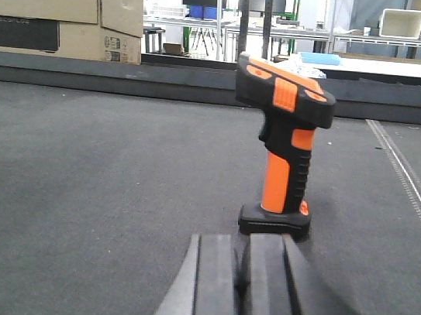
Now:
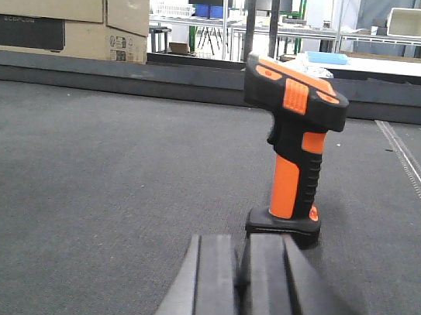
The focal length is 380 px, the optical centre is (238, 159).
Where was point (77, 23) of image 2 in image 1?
[72, 24]
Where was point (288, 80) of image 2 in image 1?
[277, 79]
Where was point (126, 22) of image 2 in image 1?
[121, 23]
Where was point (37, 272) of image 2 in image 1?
[37, 265]
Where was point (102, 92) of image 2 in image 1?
[97, 92]
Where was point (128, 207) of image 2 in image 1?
[124, 204]
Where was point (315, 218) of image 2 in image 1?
[306, 212]
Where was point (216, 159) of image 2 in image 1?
[210, 157]
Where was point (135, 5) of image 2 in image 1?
[129, 6]
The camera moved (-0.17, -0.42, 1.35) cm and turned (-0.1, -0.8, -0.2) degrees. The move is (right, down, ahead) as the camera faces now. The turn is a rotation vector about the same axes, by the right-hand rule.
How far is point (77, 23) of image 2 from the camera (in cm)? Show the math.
In image 1: (72, 24)
Lens distortion: small
Corrected for the turn = (72, 24) rotated by (0.1, 0.8, 0.2) degrees = (79, 23)
Disparity in x = 79 - 77 = 2 px, too small to triangulate
Depth ≈ 95.3 cm
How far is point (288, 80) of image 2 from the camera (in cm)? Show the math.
In image 1: (277, 79)
Lens distortion: small
Corrected for the turn = (277, 79) rotated by (0.1, 0.8, 0.2) degrees = (283, 78)
Disparity in x = 283 - 288 = -5 px, too small to triangulate
Depth ≈ 33.1 cm
